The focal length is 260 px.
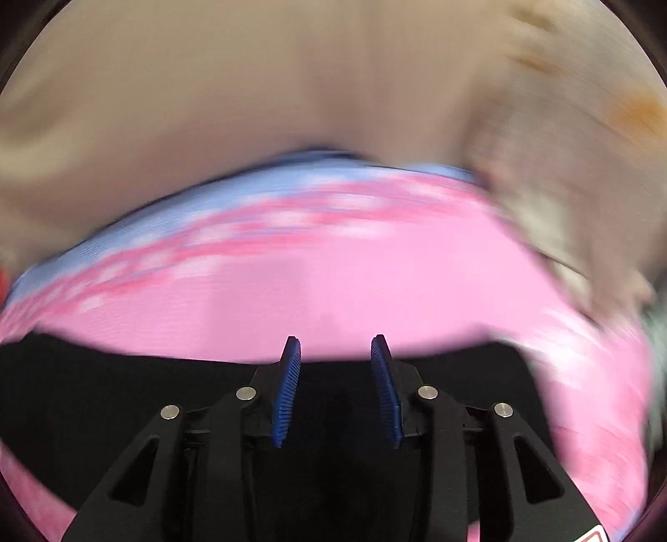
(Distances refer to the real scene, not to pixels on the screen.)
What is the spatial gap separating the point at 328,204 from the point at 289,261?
118 mm

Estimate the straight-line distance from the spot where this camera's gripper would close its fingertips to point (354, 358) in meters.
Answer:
0.082

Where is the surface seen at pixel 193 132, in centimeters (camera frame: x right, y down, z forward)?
(-19.5, -20.6, 27.6)

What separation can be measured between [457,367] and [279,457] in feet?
0.502

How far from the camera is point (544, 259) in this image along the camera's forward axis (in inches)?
11.14

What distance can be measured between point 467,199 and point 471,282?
17.8 cm

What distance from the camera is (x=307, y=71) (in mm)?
260

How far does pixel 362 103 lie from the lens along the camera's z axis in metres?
0.310

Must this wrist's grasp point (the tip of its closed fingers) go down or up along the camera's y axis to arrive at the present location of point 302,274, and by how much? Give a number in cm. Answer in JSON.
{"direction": "up", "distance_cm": 4.4}

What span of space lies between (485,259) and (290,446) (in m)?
0.290

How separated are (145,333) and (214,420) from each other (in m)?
0.243

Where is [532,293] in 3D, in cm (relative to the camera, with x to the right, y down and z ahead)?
(23.9, 1.4, 24.3)

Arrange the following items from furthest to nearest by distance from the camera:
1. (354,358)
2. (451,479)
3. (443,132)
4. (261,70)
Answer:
1. (443,132)
2. (261,70)
3. (354,358)
4. (451,479)

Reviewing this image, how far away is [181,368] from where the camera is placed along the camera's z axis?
19.6cm

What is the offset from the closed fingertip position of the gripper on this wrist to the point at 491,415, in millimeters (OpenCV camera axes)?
(47, 4, -69)

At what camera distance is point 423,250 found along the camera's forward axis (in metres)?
0.291

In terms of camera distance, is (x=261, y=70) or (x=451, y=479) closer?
(x=451, y=479)

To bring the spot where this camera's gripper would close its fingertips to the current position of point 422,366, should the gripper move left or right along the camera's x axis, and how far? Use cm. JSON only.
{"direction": "right", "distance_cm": 7.0}

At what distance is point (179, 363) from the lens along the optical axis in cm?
20.0

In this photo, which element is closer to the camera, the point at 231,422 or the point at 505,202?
the point at 231,422

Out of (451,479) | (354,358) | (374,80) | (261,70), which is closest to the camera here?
(451,479)

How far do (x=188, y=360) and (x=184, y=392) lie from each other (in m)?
0.033

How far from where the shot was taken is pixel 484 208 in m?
0.348

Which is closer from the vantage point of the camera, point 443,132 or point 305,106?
point 305,106

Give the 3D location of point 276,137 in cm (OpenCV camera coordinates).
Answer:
(-9.0, -22.3, 35.0)

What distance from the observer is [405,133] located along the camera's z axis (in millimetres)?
355

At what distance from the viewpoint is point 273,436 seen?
0.206 feet
